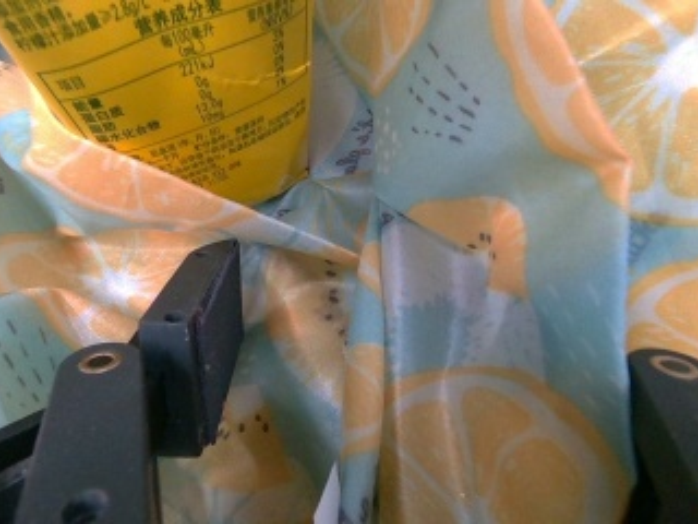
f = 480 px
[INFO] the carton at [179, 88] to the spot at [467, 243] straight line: 0.07 m
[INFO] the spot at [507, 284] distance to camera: 0.09 m
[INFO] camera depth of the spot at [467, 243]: 0.09 m
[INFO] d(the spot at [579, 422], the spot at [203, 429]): 0.06 m
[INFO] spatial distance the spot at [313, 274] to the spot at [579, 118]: 0.08 m
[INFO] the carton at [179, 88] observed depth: 0.09 m
